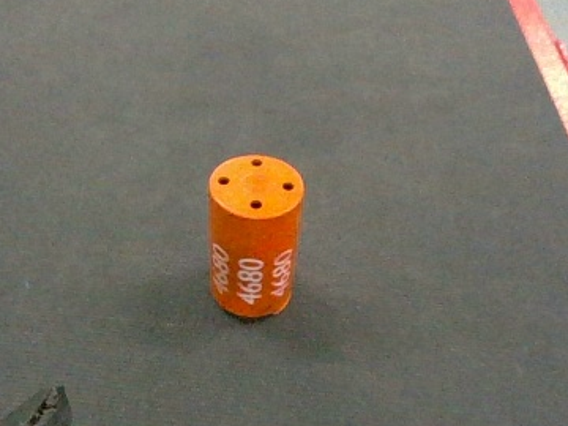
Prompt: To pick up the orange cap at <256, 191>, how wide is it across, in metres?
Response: ~0.042 metres

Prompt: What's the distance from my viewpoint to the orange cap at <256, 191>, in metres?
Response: ~0.297 metres

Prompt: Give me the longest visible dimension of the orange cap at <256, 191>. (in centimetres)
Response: ~8.5 centimetres

